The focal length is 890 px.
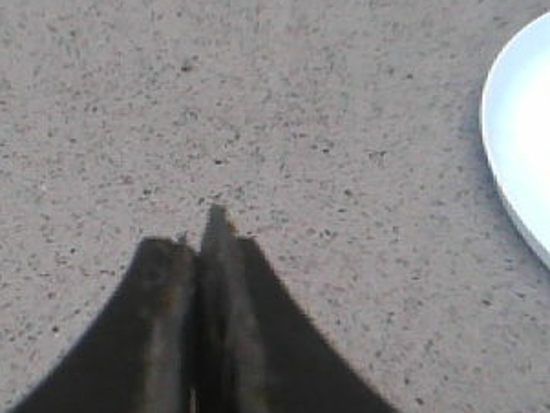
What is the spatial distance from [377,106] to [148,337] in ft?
0.976

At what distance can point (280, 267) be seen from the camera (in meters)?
0.337

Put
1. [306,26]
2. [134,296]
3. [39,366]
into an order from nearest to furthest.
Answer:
[134,296] → [39,366] → [306,26]

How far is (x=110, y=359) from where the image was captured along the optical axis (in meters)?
0.087

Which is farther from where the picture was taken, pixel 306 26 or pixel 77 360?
pixel 306 26

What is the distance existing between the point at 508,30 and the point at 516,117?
6.4cm

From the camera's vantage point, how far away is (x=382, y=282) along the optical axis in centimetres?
32.7

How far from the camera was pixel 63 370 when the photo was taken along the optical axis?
8.5cm

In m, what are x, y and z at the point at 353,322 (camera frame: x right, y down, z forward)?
(0.026, 0.039, 0.316)

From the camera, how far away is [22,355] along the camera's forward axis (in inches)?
11.88

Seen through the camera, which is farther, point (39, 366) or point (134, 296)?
point (39, 366)

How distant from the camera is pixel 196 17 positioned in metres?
0.409

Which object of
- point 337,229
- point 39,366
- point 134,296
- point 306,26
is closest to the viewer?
point 134,296

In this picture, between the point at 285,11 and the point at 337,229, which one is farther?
the point at 285,11

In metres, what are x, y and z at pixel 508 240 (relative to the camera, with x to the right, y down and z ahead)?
(0.085, 0.012, 0.341)

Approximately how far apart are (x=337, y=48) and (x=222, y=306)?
1.016ft

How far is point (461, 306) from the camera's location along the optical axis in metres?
0.323

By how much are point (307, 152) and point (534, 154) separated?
0.088 metres

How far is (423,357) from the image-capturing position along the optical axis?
1.018 ft

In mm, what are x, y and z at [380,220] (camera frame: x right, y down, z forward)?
(39, 5, 343)

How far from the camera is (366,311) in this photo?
319mm

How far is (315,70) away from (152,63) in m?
0.072
